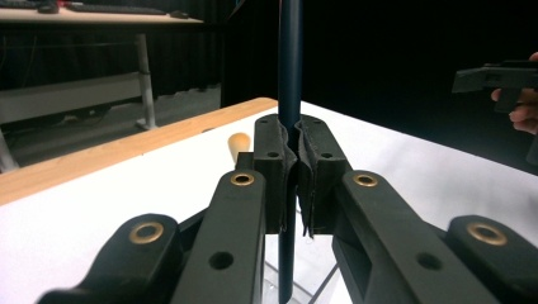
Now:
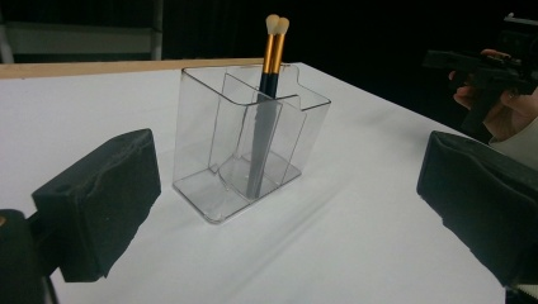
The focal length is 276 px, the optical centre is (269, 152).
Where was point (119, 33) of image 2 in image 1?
[106, 83]
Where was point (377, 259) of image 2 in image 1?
out of view
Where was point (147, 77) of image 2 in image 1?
[105, 176]
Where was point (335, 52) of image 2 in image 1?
[329, 71]
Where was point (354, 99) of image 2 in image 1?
[360, 140]
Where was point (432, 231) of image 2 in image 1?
out of view
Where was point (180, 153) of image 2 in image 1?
out of view
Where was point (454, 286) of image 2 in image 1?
out of view
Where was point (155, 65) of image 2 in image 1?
[123, 143]
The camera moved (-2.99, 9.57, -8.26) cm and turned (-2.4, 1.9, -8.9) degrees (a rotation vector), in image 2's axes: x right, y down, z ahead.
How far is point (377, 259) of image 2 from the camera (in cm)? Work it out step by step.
In image 1: out of view, so can't triangulate
Estimated depth ≈ 22.2 cm
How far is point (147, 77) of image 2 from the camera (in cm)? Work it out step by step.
In image 1: (105, 176)
Lens distortion: small
Corrected for the turn = (105, 176) rotated by (2.4, -1.9, 8.9) degrees = (92, 138)
Shift in y = 138 - 77 = 61 px
Pixels from centre = 138 - 152 = -14 px
Depth = (focal length * move down - pixels from centre * move ahead) / shift = (276 * 9.57 - (-14) * (-8.26)) / 61 = (2641.32 - 115.64) / 61 = 2525.68 / 61 = 41.4 cm
